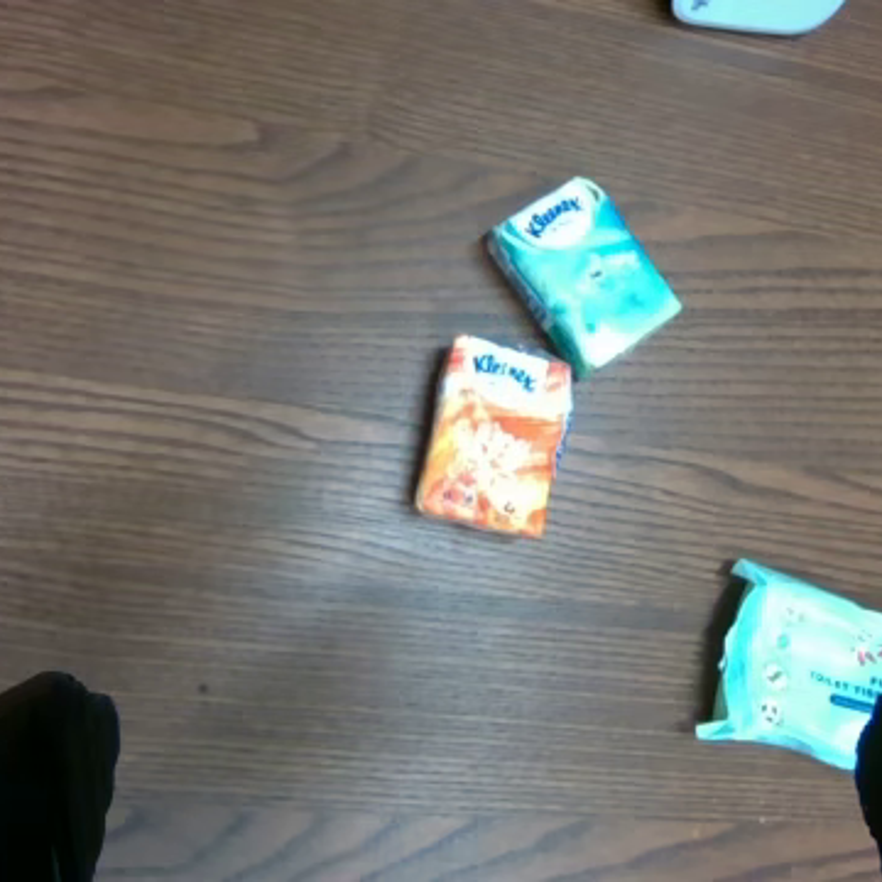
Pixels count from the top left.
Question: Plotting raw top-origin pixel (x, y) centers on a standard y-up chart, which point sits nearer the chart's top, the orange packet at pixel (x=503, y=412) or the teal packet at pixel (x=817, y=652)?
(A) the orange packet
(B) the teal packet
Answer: B

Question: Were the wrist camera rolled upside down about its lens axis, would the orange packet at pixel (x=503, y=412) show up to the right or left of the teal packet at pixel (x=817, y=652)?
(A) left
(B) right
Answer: B

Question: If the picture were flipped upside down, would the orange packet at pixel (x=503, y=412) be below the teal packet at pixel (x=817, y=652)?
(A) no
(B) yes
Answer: B

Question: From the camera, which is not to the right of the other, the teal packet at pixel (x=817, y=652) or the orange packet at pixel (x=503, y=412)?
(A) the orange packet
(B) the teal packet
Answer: A

